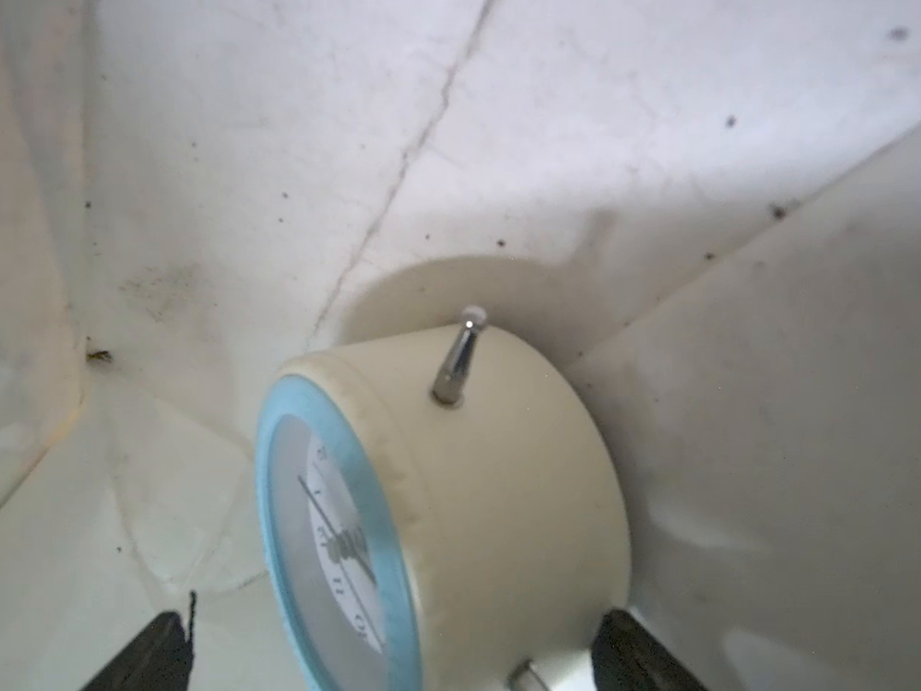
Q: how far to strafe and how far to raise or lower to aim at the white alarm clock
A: 0.008m right, 0.028m up.
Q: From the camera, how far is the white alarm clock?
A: ~0.081m.
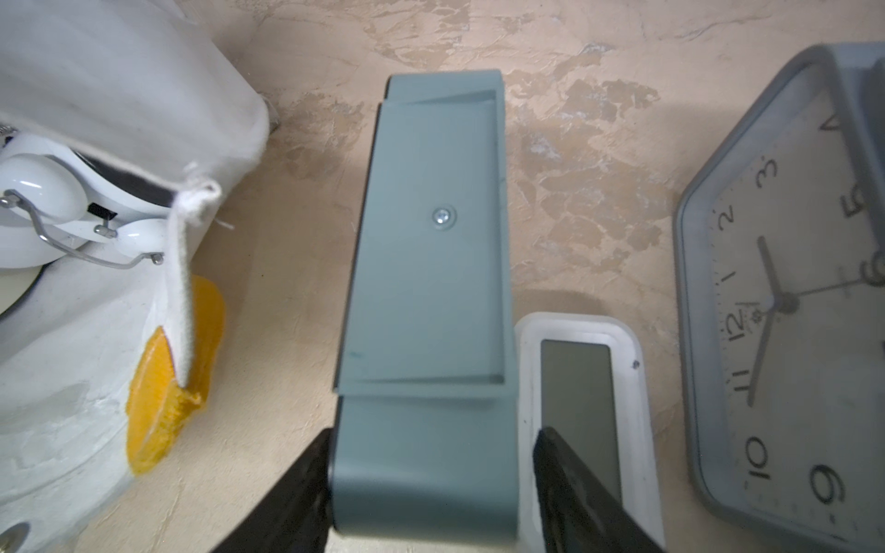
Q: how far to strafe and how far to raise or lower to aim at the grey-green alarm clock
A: 0.121m right, 0.054m up.
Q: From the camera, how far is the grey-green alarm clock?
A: ~0.110m.
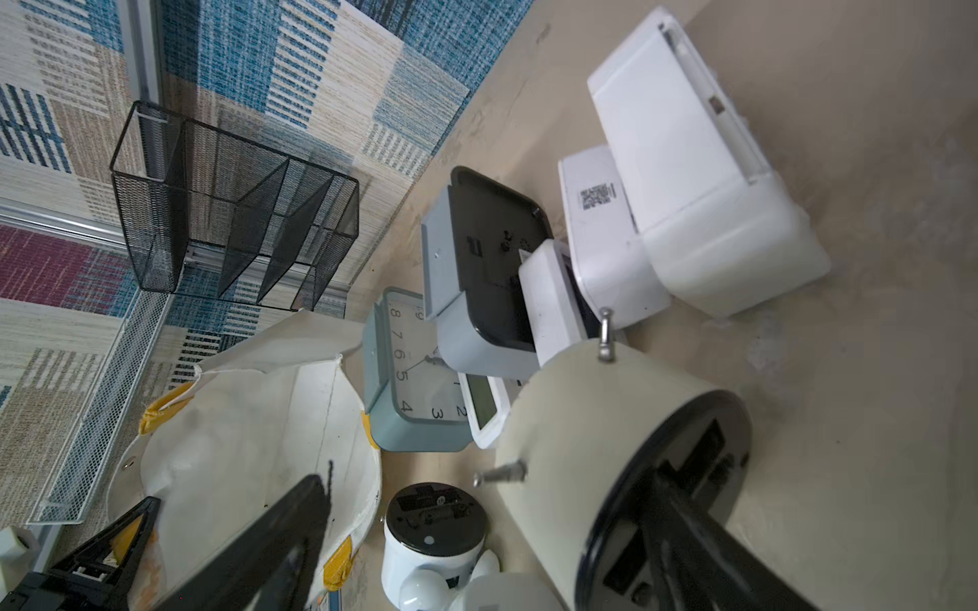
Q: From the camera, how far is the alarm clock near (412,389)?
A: ~0.296m.
